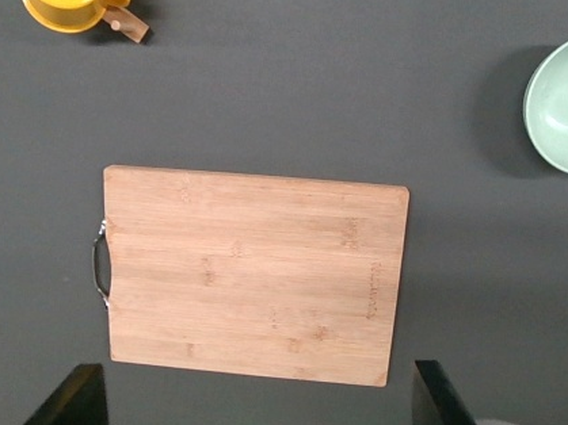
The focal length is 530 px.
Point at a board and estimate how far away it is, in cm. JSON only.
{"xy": [246, 274], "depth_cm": 58.7}
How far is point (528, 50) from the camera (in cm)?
52.2
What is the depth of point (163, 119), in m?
0.563
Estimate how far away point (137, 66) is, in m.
0.552
